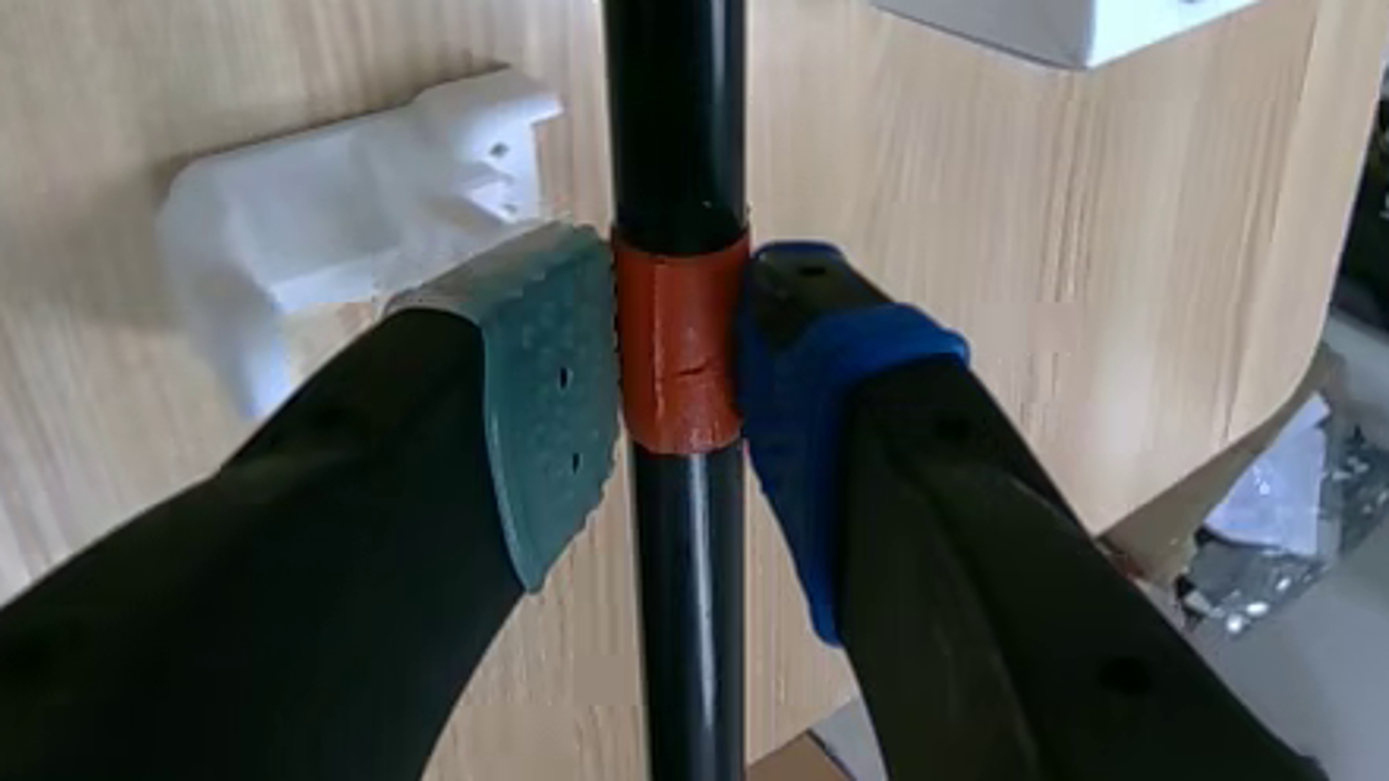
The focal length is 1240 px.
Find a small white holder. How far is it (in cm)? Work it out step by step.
Pixel: (344, 212)
Edges: (184, 321), (525, 78)
Apparent size = sqrt((525 - 184)^2 + (321 - 78)^2) = 419 px
True size ≈ 8.3 cm
Distance from the camera = focal length * true size / apparent size = 1240 * 8.3 / 419 = 24.6 cm
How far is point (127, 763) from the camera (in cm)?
5.7
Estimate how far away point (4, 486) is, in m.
0.240
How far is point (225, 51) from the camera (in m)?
0.237
